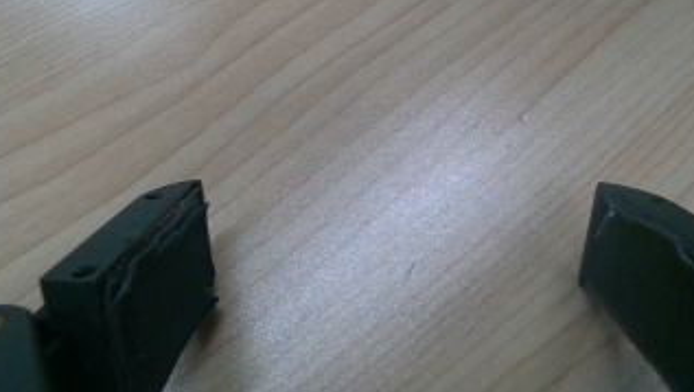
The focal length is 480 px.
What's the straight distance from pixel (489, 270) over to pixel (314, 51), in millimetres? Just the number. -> 74
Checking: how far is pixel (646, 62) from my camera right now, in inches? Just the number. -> 5.0
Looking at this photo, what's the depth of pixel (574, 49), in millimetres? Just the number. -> 131
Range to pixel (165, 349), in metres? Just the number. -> 0.077
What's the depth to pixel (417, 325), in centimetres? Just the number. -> 9.8
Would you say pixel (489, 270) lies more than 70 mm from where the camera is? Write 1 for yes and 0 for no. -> 1
